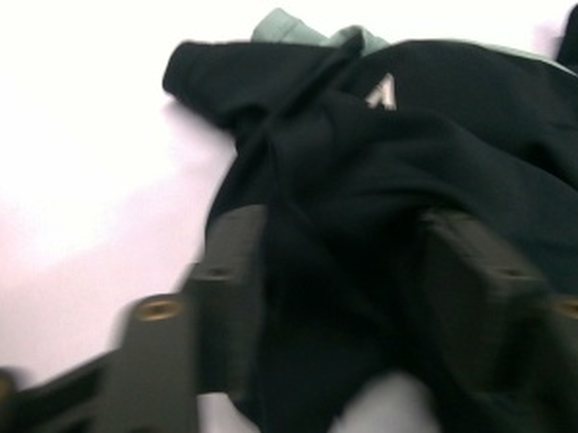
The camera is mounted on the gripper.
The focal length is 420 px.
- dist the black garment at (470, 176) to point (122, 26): 0.228m
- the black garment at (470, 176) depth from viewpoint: 0.128m
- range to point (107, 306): 0.167m
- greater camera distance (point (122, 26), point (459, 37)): point (459, 37)
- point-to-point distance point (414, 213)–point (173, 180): 0.127m
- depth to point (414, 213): 0.113m
